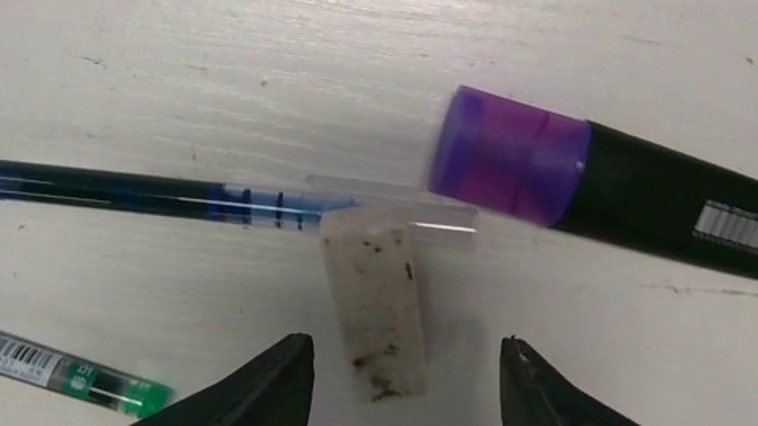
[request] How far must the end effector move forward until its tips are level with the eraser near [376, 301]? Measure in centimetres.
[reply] 0.8 centimetres
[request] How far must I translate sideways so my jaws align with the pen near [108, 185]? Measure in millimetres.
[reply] 71 millimetres to the left
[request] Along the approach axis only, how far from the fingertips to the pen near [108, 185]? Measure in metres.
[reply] 0.028 metres
